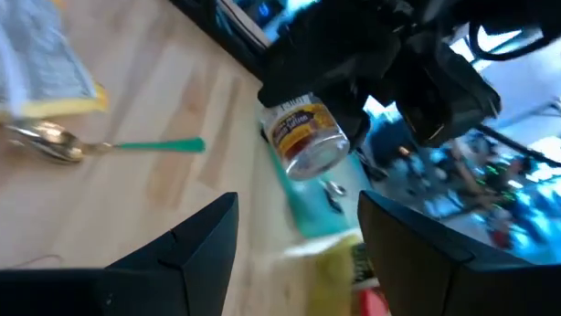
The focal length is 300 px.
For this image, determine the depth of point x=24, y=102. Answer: 21.7 cm
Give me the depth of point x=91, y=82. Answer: 26.2 cm
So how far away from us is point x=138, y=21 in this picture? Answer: 39.5 cm
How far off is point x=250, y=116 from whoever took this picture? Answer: 49.4 cm
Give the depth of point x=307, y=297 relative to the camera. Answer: 40.1 cm
